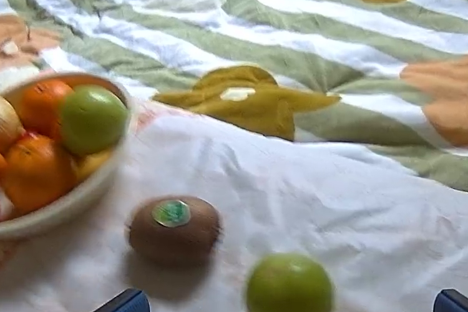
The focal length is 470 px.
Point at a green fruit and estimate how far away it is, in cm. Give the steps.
Pixel: (287, 297)
Edge pixels: (246, 298), (332, 298)
Size in the image = 332 - 246 = 86 px
Real size ≈ 4.8 cm
Depth = focal length × real size / size in the image = 470 × 4.8 / 86 = 26.2 cm
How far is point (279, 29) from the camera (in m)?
0.888
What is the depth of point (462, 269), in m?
0.297
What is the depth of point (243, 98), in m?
0.699
